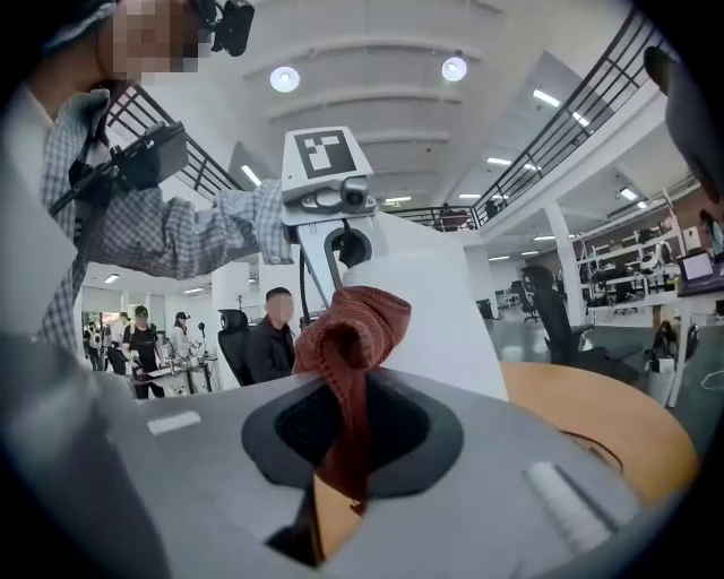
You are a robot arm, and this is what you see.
Is it more than 7 metres from the camera to the point at (407, 166)?
Nope
Find the distance between the point at (474, 269) and the camera. I need it in m.
4.53 metres
In this picture, how far from the camera is the point at (487, 146)? I need it in m.
3.12 metres
Depth check: which is nearer the camera, the point at (442, 164) or the point at (296, 320)?
The point at (296, 320)
What is the distance between the camera and the point at (473, 252)? I need it in m.
4.58 metres
From where this photo was taken, how far away is the point at (474, 217)? I need it in m.
4.30 metres
How far are the point at (442, 164) and the point at (474, 217) from each other? I need it in m.
1.83 metres
